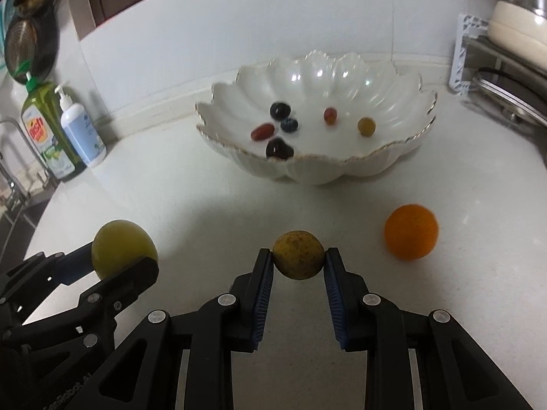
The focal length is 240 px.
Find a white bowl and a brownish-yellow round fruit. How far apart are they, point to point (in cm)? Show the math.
White bowl: at (317, 82), depth ≈ 35.3 cm
Brownish-yellow round fruit: at (298, 252), depth ≈ 11.1 cm
Gap across the image ≈ 20.7 cm
Depth gap = 35.3 - 11.1 = 24.2 cm
Total distance = sqrt(gap across the image^2 + depth gap^2) = sqrt(20.7^2 + 24.2^2) = 31.8 cm
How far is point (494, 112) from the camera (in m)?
0.323
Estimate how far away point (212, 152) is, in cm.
30.4
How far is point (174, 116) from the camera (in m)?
0.395
